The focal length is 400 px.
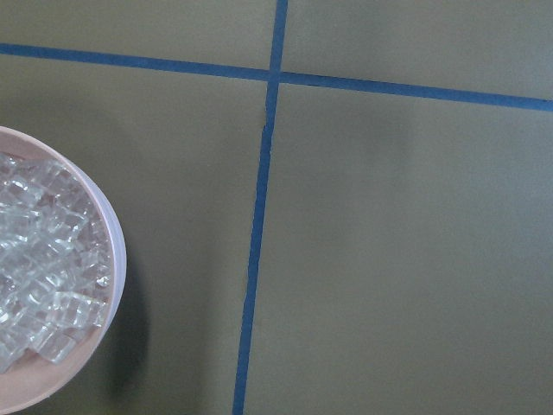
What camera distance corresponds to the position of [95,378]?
36.8cm

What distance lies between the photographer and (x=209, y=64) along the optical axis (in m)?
0.36

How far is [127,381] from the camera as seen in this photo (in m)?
0.37

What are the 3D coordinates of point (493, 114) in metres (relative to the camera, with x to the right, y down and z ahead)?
(0.198, -0.084, 0.365)

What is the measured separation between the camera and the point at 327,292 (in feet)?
1.21

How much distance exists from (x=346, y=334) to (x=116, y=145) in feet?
0.90

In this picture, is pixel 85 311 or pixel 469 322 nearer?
pixel 85 311

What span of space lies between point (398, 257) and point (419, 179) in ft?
0.24

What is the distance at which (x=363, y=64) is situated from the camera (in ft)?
1.20

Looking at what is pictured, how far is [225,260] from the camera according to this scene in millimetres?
367

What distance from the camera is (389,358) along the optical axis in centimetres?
36.9

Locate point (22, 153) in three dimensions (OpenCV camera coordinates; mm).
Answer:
(-194, -40, 303)

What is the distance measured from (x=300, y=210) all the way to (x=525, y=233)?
0.21 metres

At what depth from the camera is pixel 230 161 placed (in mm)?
366

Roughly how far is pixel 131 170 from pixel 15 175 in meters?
0.09

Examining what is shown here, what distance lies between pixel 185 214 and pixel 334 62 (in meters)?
0.20

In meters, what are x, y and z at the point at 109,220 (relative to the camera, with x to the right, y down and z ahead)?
(-0.118, 0.010, 0.279)

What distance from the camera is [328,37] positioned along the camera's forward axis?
14.35 inches

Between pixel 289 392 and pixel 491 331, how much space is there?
19.5 centimetres

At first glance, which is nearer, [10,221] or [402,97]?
[10,221]

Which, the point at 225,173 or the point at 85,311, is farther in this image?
the point at 225,173
